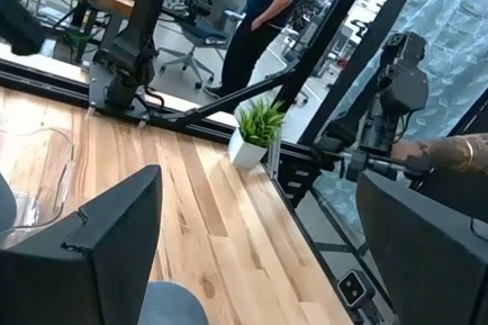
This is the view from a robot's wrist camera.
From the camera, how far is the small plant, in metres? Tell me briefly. It's 0.81 metres away.
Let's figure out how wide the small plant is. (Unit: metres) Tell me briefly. Around 0.09 metres across.
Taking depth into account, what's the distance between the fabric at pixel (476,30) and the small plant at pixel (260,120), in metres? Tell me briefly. My estimate is 2.11 metres.
